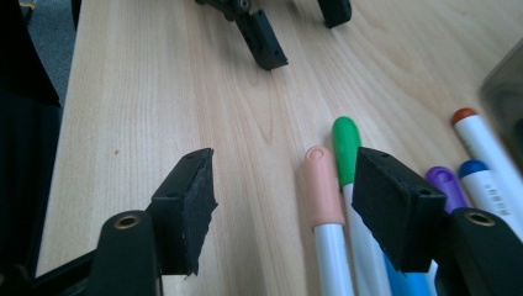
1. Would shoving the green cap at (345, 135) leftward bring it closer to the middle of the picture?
Yes
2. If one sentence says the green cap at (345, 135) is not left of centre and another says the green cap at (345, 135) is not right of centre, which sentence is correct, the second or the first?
The first
